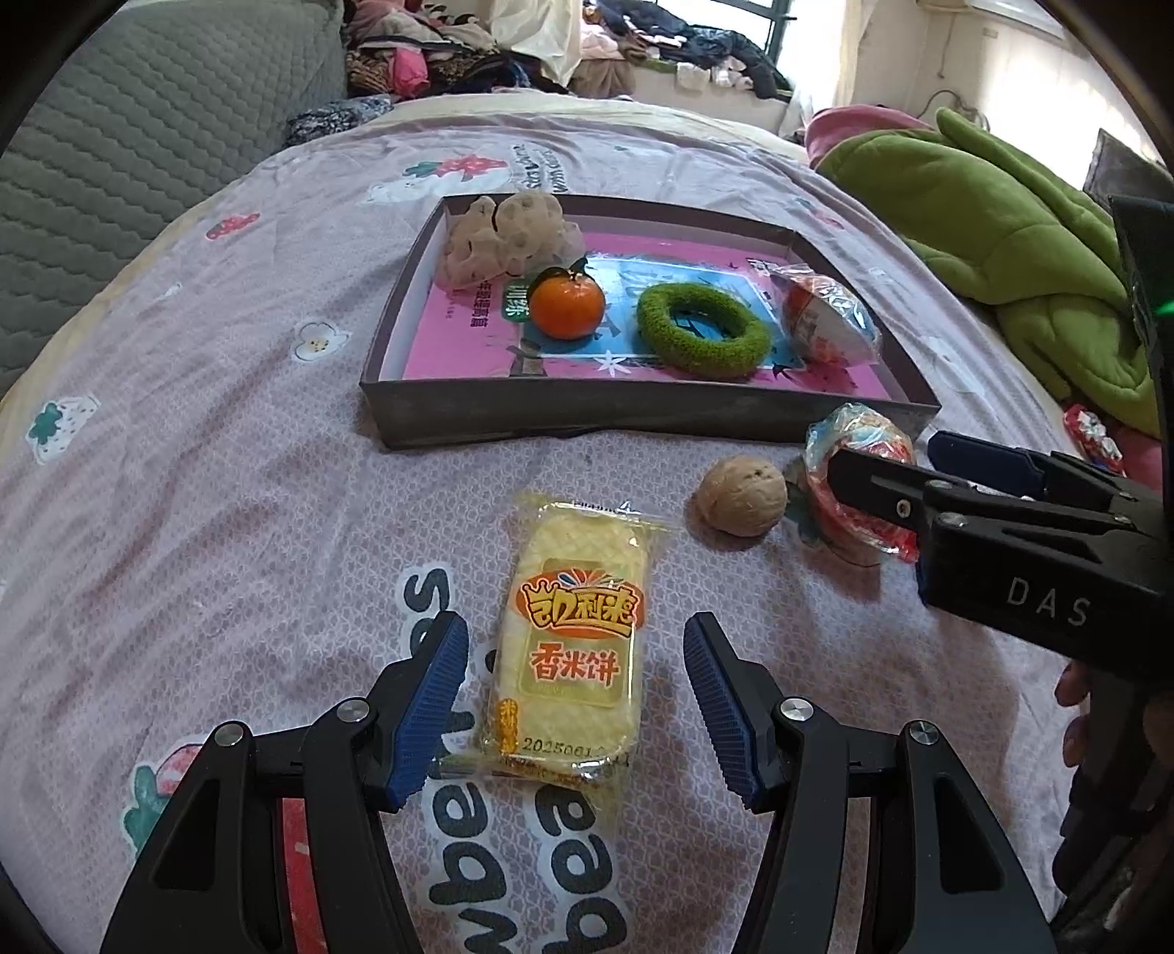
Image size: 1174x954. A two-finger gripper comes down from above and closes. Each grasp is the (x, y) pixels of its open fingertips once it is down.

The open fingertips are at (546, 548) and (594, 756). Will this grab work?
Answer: No

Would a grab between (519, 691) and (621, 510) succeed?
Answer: No

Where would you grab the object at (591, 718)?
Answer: [[466, 628], [668, 658]]

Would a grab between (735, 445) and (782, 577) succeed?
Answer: Yes

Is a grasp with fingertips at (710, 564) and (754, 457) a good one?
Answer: Yes

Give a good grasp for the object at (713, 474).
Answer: [[719, 456], [742, 566]]

